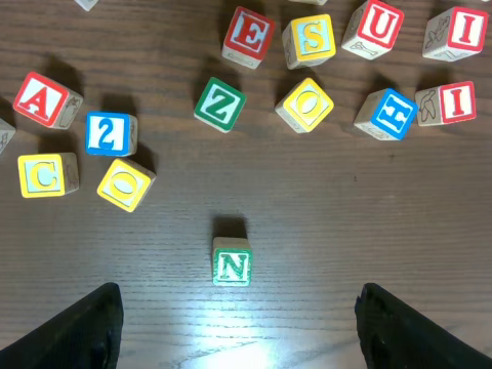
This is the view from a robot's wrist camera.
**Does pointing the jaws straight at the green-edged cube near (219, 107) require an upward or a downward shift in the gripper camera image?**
That's a move up.

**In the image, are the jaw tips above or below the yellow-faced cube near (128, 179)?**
In the image, the jaw tips are below the yellow-faced cube near (128, 179).

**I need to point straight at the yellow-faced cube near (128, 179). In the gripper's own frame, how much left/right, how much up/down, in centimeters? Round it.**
It's 8 cm left and 3 cm down in the gripper's frame.

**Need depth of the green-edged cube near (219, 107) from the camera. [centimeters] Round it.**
Looks like 24 cm.

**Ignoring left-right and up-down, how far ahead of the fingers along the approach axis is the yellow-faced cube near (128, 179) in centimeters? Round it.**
It's 15 cm.

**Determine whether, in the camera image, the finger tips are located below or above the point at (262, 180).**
The finger tips appear below the point at (262, 180) in the camera image.

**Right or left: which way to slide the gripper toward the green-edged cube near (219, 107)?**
For the green-edged cube near (219, 107), it's left.

